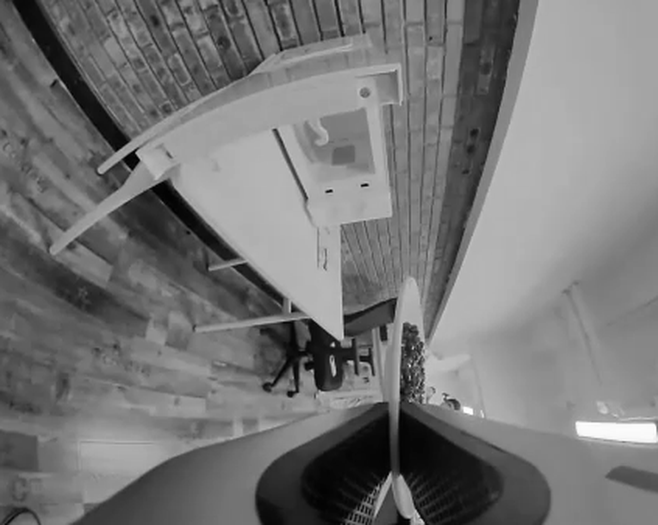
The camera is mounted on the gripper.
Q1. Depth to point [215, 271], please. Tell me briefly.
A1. Roughly 1.31 metres from the viewpoint.

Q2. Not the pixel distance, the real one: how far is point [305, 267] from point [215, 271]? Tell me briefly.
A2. Just about 0.88 metres.

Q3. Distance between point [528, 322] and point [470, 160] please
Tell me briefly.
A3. The distance is about 2.71 metres.

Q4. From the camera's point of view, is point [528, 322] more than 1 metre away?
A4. Yes.

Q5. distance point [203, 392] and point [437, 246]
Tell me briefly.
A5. That's roughly 1.51 metres.

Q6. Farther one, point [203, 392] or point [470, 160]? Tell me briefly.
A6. Point [203, 392] is more distant.

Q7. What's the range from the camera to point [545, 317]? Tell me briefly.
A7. Looks like 2.02 metres.

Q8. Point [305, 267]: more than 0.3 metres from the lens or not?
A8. Yes.

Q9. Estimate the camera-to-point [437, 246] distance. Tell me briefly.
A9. It's about 1.34 metres away.

